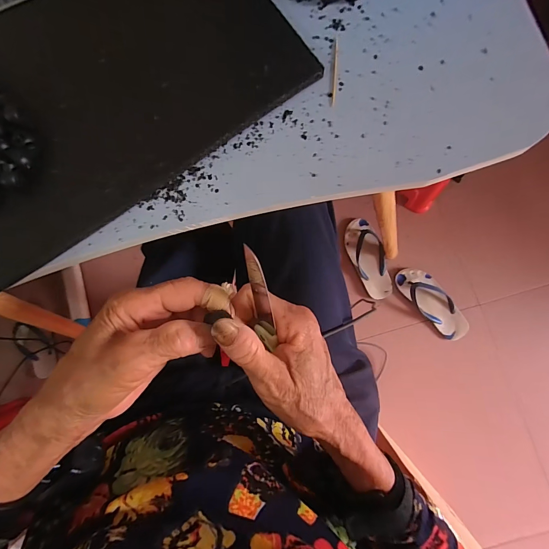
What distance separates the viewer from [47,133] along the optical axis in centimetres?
28.0

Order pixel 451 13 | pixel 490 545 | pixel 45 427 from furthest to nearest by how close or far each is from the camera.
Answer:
1. pixel 490 545
2. pixel 451 13
3. pixel 45 427

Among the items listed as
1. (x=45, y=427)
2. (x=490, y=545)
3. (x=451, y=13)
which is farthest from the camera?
(x=490, y=545)

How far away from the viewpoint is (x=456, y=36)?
0.870ft

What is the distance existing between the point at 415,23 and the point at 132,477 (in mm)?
445

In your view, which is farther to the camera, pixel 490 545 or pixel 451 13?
pixel 490 545

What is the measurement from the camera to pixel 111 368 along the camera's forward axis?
177 millimetres

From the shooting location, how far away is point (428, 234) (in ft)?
3.33

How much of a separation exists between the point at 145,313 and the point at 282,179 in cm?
15.2

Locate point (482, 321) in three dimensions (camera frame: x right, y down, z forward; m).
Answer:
(0.584, 0.132, 0.909)

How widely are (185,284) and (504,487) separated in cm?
115.8

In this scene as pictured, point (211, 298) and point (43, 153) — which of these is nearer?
point (211, 298)

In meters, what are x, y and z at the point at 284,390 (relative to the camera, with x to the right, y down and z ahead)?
(0.006, 0.074, 0.201)

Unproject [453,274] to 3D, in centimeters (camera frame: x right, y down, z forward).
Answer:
(54.1, 0.1, 98.1)

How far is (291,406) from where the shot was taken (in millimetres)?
202

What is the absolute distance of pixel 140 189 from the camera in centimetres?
27.5

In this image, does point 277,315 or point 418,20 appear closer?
point 277,315

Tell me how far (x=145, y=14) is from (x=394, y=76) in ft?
0.74

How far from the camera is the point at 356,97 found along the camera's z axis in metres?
0.27

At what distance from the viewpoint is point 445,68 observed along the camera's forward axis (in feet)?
0.86

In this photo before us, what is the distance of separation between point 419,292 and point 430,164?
0.72 meters

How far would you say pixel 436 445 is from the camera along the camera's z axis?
0.97 meters

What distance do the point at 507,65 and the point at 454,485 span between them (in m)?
1.10
